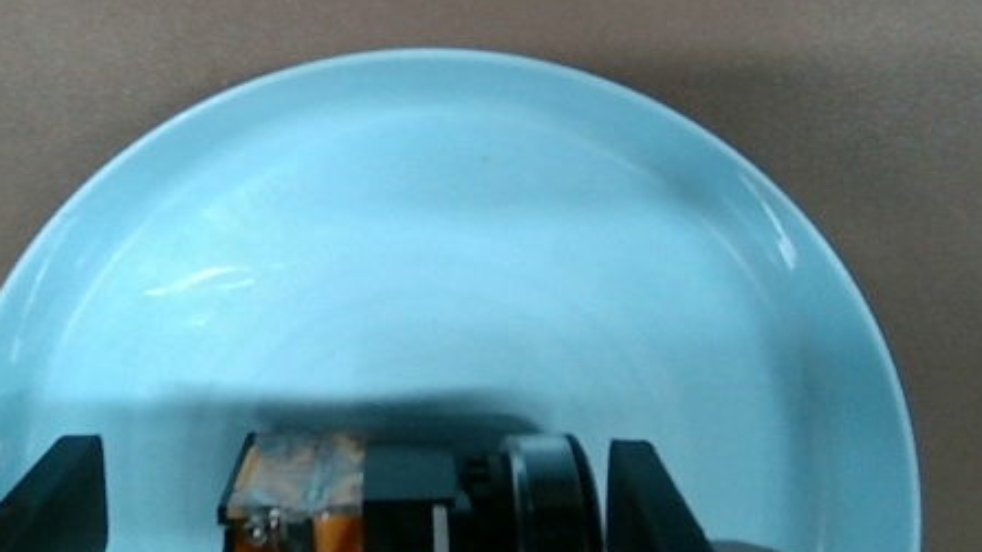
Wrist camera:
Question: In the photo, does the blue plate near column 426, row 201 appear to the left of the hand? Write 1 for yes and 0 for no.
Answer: 0

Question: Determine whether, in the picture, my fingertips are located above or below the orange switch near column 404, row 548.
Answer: above

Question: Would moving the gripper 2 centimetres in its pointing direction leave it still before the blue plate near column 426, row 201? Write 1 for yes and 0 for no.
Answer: 0

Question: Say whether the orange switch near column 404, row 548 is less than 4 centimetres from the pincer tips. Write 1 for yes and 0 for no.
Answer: 1

